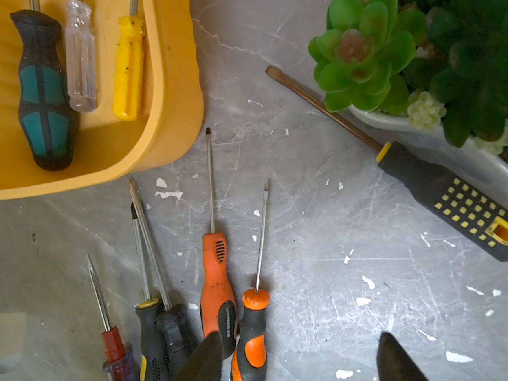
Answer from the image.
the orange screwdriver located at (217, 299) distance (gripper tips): 11.9 cm
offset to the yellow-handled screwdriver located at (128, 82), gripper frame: Left by 12.1 cm; up by 6.3 cm; forward by 15.0 cm
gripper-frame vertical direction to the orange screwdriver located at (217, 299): Down
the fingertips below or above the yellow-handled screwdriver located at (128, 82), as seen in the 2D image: Below
